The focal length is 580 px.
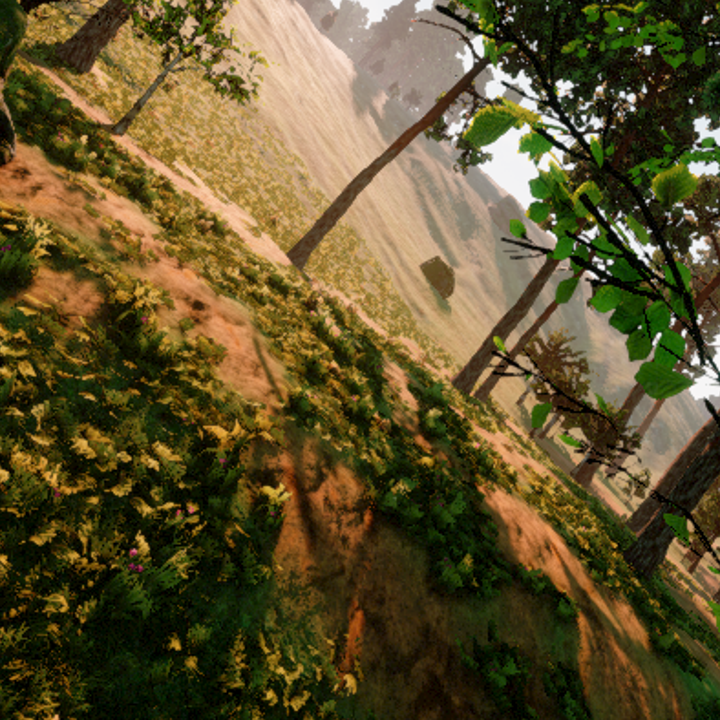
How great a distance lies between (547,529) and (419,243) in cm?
6186

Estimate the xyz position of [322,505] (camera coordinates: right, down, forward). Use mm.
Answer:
(-445, 1856, 8251)

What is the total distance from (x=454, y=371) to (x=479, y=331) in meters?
30.5

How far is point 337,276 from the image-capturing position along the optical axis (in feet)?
97.3

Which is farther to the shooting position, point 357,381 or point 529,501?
point 529,501

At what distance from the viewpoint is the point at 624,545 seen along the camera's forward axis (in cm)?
1690

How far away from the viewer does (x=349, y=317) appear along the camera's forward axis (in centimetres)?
1817

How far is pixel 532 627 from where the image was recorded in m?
9.56

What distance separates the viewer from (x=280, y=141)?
3705 centimetres

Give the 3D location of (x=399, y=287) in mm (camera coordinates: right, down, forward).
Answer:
(3000, -5443, 42176)

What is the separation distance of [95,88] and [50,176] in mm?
12709

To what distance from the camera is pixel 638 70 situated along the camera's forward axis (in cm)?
2531

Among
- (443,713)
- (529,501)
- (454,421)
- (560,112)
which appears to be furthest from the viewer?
(454,421)

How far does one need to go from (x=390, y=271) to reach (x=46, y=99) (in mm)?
32534

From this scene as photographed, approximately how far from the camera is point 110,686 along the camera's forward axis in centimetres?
513

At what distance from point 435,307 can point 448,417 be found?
34.4m

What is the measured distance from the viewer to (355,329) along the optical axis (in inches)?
644

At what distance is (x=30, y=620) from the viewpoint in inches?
194

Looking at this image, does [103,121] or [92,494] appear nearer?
[92,494]

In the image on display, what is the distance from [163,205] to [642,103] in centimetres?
2362

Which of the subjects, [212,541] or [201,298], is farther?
[201,298]

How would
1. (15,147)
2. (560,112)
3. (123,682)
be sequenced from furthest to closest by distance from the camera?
(15,147) > (123,682) > (560,112)

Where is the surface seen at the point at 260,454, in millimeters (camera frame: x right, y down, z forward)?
(-1225, 1134, 7929)
